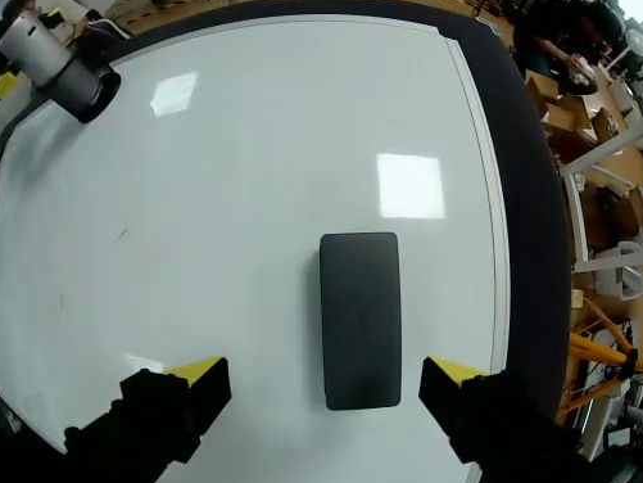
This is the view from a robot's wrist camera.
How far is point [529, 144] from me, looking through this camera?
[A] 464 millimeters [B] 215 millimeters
[B] 215 millimeters

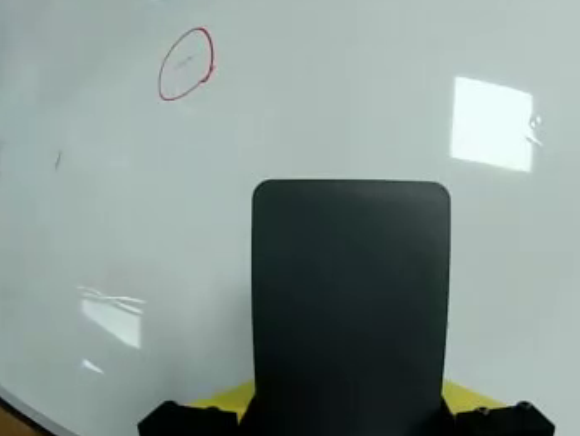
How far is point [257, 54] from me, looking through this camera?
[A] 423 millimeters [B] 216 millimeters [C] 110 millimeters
[B] 216 millimeters

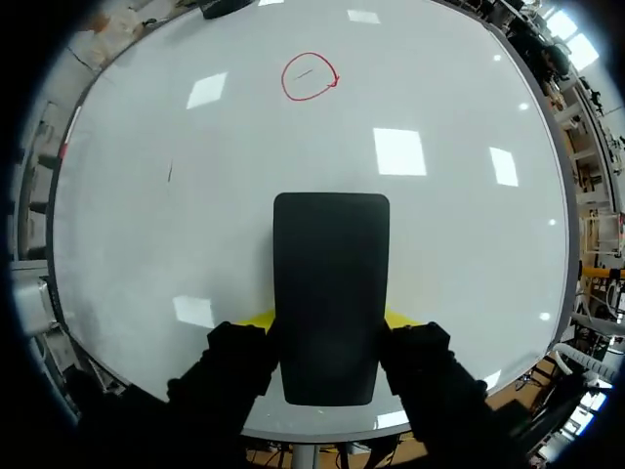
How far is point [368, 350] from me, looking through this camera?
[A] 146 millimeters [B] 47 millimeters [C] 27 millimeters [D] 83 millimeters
[D] 83 millimeters

